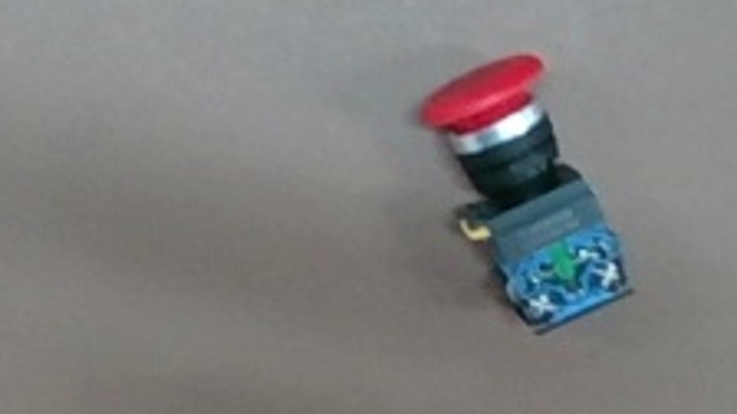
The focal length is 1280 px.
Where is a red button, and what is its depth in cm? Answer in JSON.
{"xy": [491, 90], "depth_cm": 36.4}
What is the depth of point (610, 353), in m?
0.416
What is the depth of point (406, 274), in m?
0.412
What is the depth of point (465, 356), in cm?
41.8
